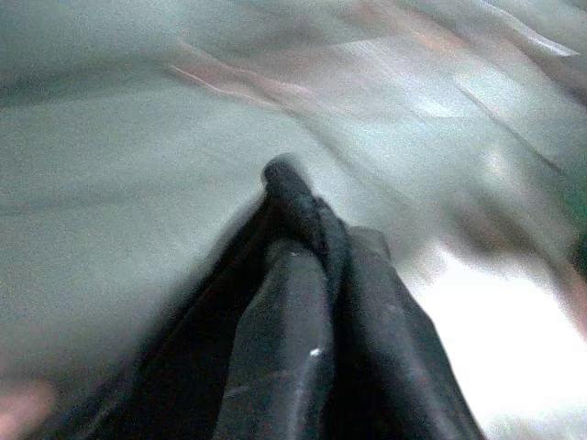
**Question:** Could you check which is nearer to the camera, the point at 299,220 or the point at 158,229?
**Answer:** The point at 299,220

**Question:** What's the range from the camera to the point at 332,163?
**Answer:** 0.545 metres

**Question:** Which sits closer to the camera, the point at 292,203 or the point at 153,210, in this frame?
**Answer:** The point at 292,203

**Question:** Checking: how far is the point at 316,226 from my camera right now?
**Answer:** 0.076 metres

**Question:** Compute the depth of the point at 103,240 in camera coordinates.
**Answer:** 0.429 metres

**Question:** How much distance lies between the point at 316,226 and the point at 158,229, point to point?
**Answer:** 0.406 metres

